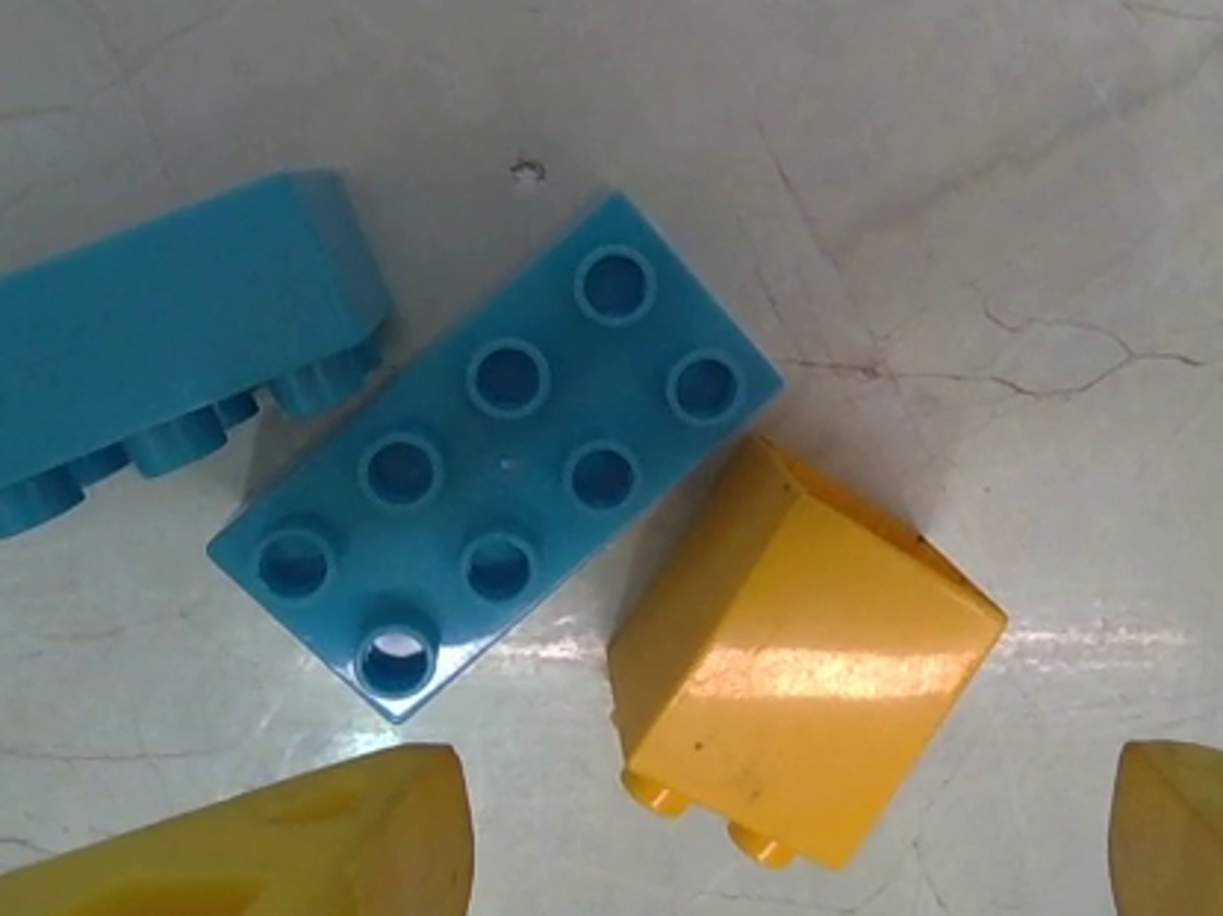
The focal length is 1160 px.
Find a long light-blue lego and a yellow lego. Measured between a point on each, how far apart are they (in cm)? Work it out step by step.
Long light-blue lego: pixel (89, 366), depth ≈ 11.4 cm
Yellow lego: pixel (803, 661), depth ≈ 13.6 cm
Offset across the image ≈ 7.9 cm
Depth offset = 13.6 - 11.4 = 2.2 cm
Distance = √(offset across the image² + depth offset²) = √(7.9² + 2.2²) = 8.2 cm
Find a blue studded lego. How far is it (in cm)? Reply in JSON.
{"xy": [502, 452], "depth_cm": 13.5}
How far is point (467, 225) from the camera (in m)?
0.150
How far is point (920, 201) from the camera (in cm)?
16.2
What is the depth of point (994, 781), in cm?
18.0
